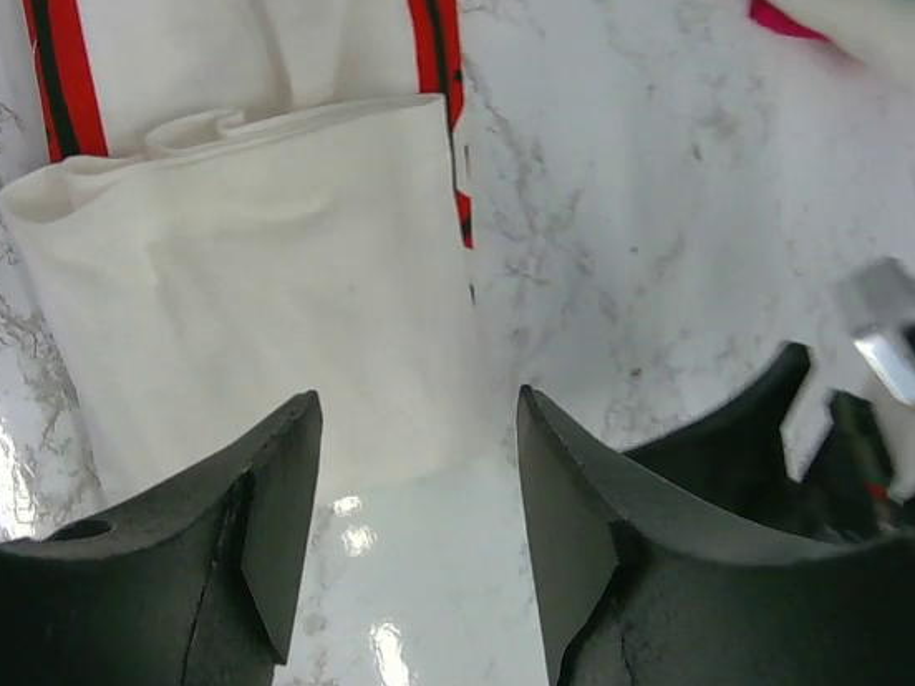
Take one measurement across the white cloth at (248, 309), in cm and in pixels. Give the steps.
Actual size: about 18.7 cm
Edges: (56, 340), (464, 275)
Apparent size = sqrt((464 - 56)^2 + (340 - 275)^2) = 413 px
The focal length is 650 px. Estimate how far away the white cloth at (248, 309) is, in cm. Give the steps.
Distance from the camera = focal length * actual size / apparent size = 650 * 18.7 / 413 = 29.4 cm
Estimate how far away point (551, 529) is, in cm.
10.8
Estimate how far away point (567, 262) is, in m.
0.386
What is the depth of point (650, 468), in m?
0.323
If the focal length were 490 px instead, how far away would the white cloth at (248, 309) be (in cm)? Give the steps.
Distance from the camera = focal length * actual size / apparent size = 490 * 18.7 / 413 = 22.2 cm
